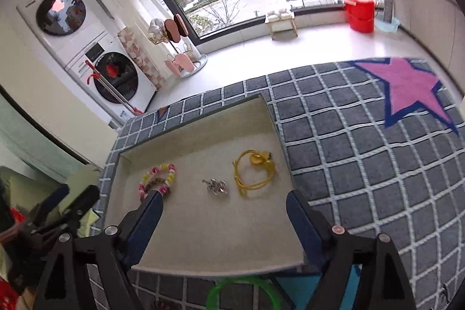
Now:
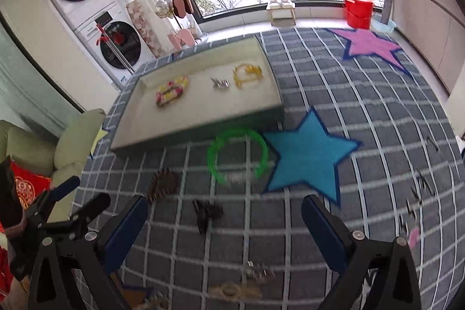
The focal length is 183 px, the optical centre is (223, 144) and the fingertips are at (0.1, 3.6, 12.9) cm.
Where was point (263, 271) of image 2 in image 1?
out of view
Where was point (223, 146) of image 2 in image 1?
[224, 287]
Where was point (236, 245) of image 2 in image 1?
out of view
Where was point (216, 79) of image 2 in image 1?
[210, 182]
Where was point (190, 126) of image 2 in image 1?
[182, 266]
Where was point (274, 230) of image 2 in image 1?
out of view
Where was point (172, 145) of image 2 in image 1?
[166, 273]
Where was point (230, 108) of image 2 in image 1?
[231, 233]
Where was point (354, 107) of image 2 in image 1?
[398, 219]
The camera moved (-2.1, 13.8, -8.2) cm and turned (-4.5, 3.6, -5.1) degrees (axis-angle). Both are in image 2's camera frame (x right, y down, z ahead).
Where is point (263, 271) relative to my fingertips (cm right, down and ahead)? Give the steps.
In image 1: out of view, so can't triangulate
Depth by eye ≈ 14.8 cm
Right of the camera ≈ 3.9 cm
Down from the camera ≈ 12.7 cm
From the fingertips = (right, down, depth) - fingertips = (3.9, 12.7, 14.8) - (0.1, 3.6, 12.9) = (3.8, 9.1, 1.9) cm
Would the fingertips close on that exact spot? no
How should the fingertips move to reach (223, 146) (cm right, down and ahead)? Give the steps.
In image 1: (224, 287)
Lens distortion: too large to triangulate
Depth by eye ≈ 24.5 cm
Right of the camera = (x - centre x) * depth / focal length = (223 - 223) * 24.5 / 183 = 0.0 cm
Down from the camera = (y - centre y) * depth / focal length = (146 - 144) * 24.5 / 183 = 0.3 cm
From the fingertips = (right, down, depth) - fingertips = (0.0, 0.3, 24.5) - (0.1, 3.6, 12.9) = (-0.1, -3.3, 11.6) cm
Would the fingertips close on that exact spot? no
